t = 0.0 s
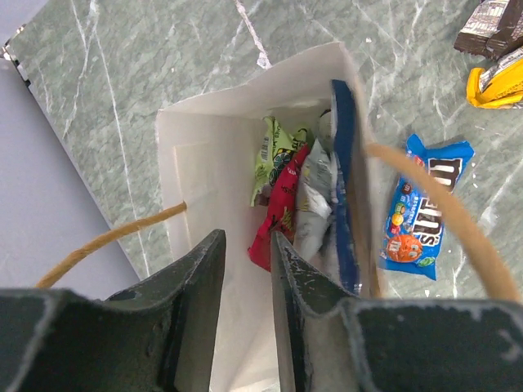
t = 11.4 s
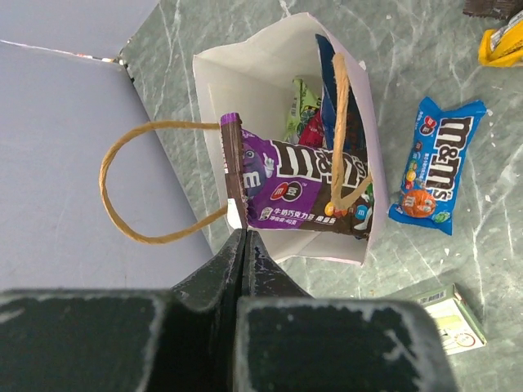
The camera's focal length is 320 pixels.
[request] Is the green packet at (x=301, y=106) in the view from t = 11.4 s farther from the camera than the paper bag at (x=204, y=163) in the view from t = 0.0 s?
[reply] Yes
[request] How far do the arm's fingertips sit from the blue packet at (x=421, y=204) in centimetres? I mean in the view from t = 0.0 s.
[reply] 19.5cm
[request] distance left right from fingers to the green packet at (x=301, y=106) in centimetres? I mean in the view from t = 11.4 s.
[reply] Right by 3.8cm
